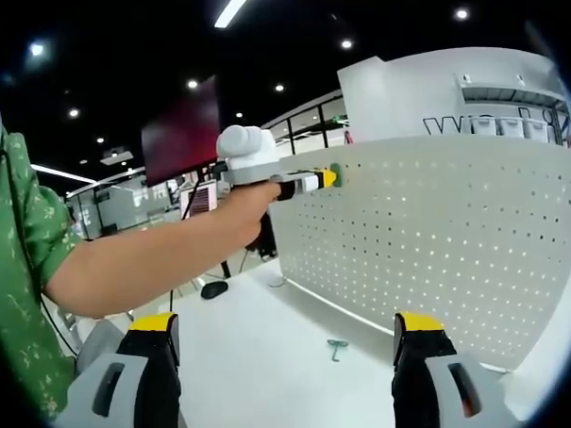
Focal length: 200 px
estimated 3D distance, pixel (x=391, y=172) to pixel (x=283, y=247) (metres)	0.39
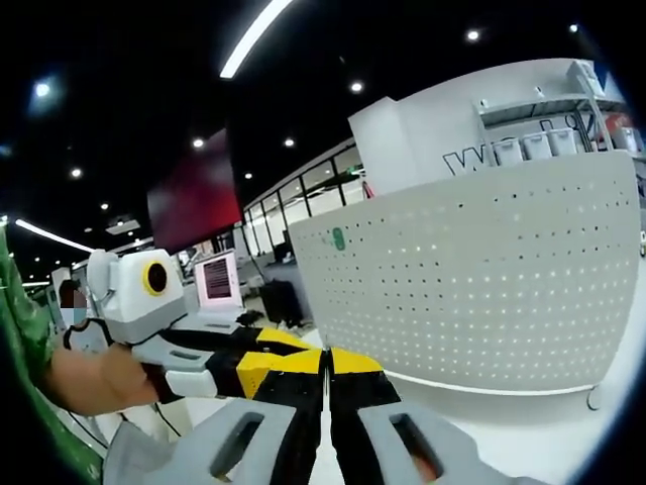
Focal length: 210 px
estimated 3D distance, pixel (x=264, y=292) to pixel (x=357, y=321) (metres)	2.45
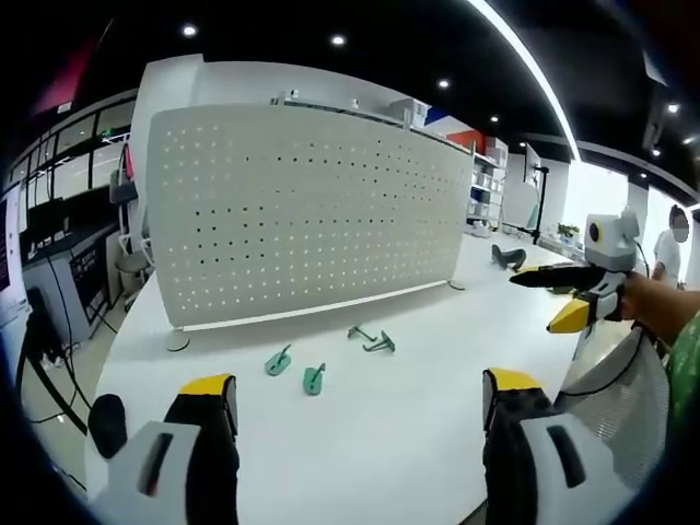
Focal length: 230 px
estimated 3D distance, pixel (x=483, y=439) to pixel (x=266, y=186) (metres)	0.46
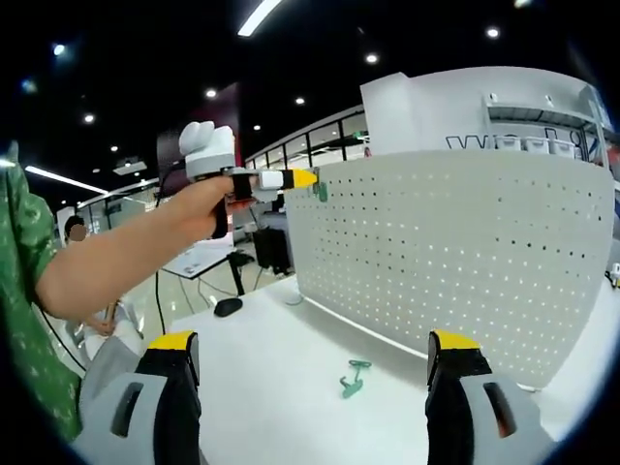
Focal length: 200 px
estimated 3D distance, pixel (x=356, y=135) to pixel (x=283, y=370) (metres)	4.00
